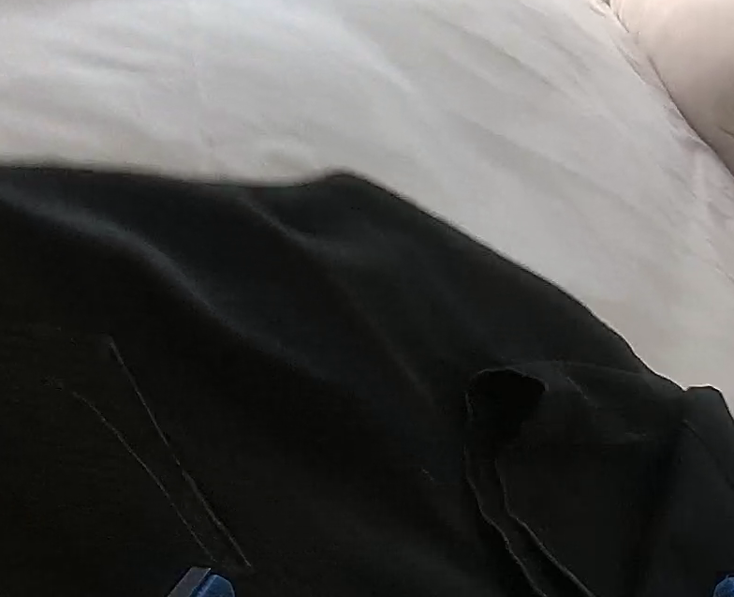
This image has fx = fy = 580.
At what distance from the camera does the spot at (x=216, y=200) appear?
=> 205mm
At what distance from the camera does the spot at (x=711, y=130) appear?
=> 893mm
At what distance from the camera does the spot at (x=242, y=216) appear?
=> 205mm
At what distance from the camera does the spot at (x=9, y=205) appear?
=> 160mm
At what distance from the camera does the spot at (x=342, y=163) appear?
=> 267mm
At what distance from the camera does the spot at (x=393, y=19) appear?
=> 381mm
